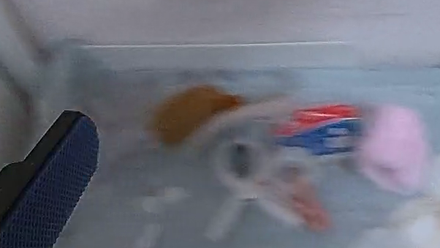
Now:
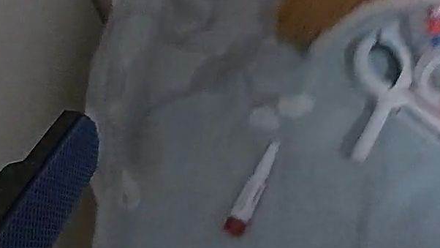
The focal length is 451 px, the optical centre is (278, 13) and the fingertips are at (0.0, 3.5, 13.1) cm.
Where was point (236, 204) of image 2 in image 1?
out of view
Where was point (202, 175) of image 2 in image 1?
[104, 246]
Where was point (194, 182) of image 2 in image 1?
out of view
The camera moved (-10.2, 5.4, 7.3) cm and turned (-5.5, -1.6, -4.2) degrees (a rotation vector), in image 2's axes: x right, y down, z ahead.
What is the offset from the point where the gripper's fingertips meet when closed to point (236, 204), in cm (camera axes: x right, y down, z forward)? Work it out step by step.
Match in image 1: out of view, so can't triangulate
Estimated depth ~ 25.5 cm
Right of the camera ~ -2.5 cm
Down from the camera ~ 11.5 cm
Offset = (right, down, depth) - fingertips = (-2.5, 11.5, 25.5) - (0.0, 3.5, 13.1) = (-2.5, 8.0, 12.4) cm
Between the fingers? no
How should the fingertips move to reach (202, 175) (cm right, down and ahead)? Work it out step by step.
Match in image 1: (104, 246)
Lens distortion: too large to triangulate
Estimated depth ~ 26.8 cm
Right of the camera ~ -4.7 cm
Down from the camera ~ 10.2 cm
Offset = (right, down, depth) - fingertips = (-4.7, 10.2, 26.8) - (0.0, 3.5, 13.1) = (-4.7, 6.7, 13.7) cm
Between the fingers? no
